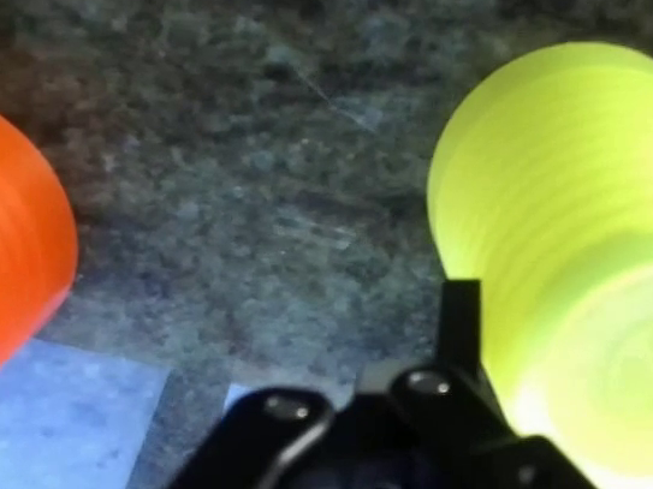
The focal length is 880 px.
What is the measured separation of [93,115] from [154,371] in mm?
72

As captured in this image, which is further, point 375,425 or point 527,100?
point 527,100

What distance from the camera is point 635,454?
14.4 centimetres

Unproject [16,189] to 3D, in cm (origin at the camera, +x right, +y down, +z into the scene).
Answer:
(-6.7, -1.2, 20.9)

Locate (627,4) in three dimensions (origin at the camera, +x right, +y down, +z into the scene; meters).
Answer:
(0.070, -0.057, 0.198)

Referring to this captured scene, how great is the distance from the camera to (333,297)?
236 mm

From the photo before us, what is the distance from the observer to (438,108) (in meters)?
0.21

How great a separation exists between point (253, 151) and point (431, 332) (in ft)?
0.22

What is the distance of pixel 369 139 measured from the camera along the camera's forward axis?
0.22 m

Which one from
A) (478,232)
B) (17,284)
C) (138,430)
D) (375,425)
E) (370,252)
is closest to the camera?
(375,425)

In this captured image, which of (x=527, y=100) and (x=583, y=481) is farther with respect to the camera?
(x=527, y=100)

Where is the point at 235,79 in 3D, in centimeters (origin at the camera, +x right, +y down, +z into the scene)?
(-2.1, -3.9, 21.2)

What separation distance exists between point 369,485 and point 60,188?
0.445 ft

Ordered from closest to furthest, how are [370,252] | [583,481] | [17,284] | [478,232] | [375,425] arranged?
1. [583,481]
2. [375,425]
3. [478,232]
4. [17,284]
5. [370,252]

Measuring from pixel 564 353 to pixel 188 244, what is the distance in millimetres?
120

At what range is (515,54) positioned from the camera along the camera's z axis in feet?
0.67

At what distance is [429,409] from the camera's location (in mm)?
115

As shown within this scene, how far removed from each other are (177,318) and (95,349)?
24 mm

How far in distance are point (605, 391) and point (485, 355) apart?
0.02 metres

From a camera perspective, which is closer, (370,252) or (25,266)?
(25,266)

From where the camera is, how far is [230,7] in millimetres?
205

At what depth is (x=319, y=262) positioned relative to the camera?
23.2 cm

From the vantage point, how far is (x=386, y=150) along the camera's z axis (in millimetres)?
218
